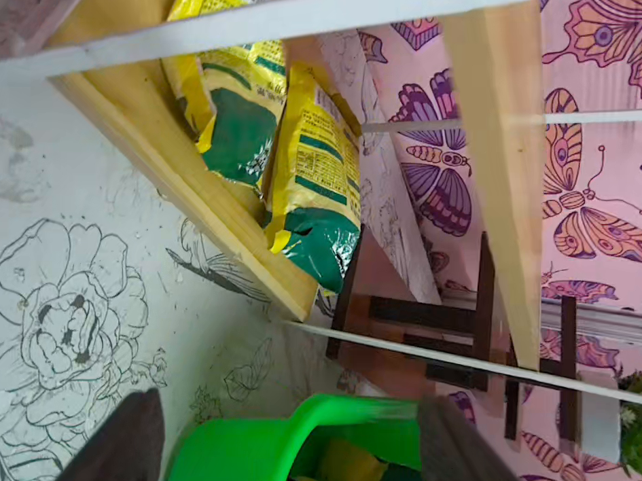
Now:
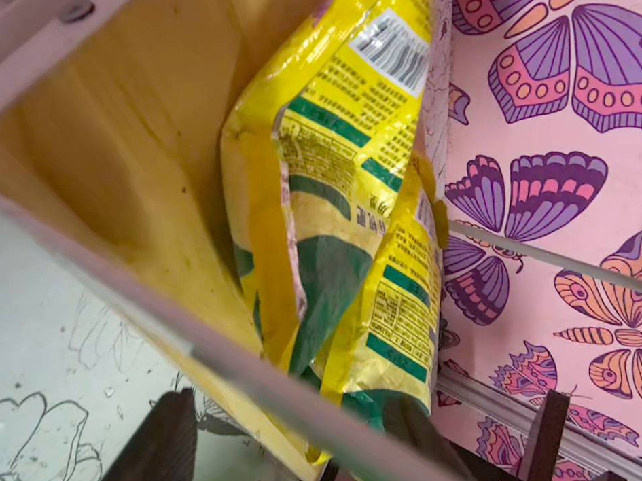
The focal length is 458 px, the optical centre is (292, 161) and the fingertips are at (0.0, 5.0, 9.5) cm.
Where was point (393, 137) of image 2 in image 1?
[267, 40]
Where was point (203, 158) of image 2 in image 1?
[154, 65]
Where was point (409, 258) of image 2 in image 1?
[316, 128]
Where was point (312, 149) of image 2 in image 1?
[215, 52]
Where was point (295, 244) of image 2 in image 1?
[209, 90]
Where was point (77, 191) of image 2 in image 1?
[93, 75]
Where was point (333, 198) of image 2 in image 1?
[233, 74]
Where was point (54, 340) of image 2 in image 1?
[97, 193]
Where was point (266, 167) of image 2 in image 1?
[188, 61]
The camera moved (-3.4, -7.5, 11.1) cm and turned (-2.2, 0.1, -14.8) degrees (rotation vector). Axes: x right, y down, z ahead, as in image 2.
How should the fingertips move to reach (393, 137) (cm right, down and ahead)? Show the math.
Same point in image 1: (267, 40)
Lens distortion: small, but non-square pixels can throw off triangulation
Estimated depth: about 16.2 cm
Right of the camera = (x - centre x) * depth / focal length = (393 - 292) * 16.2 / 458 = 3.6 cm
Down from the camera = (y - centre y) * depth / focal length = (137 - 161) * 16.2 / 458 = -0.8 cm
Offset = (right, down, depth) - fingertips = (3.6, -0.8, 16.2) - (0.0, 5.0, 9.5) = (3.6, -5.8, 6.7) cm
Between the fingers? no
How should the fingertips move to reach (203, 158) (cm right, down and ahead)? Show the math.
Same point in image 1: (154, 65)
Lens distortion: small
With the camera's turn undone = (154, 65) rotated by (2.2, -0.1, 14.8) degrees = (183, 14)
Parallax in y = 14 - 158 = -144 px
Pixels from centre = 14 - 161 = -147 px
Depth = (focal length * move down - pixels from centre * move ahead) / parallax = (458 * (-7.5) - (-147) * 11.1) / (-144) = (-3435 - (-1631.7)) / (-144) = -1803.3 / (-144) = 12.5 cm
Right of the camera = (x - centre x) * depth / focal length = (203 - 292) * 12.5 / 458 = -2.4 cm
Down from the camera = (y - centre y) * depth / focal length = (158 - 161) * 12.5 / 458 = -0.1 cm
Offset = (right, down, depth) - fingertips = (-2.4, -0.1, 12.5) - (0.0, 5.0, 9.5) = (-2.4, -5.1, 3.0) cm
Between the fingers? no
